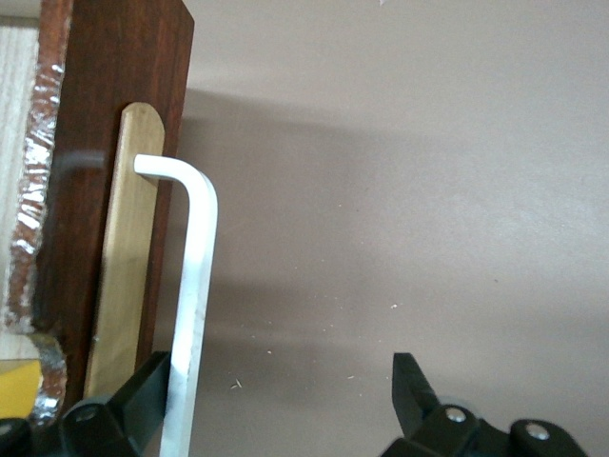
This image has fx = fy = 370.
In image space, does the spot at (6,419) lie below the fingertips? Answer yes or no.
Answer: yes
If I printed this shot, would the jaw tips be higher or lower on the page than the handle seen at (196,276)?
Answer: lower
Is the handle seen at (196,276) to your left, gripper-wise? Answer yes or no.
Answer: yes
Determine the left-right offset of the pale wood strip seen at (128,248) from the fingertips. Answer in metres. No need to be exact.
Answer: left: 0.06
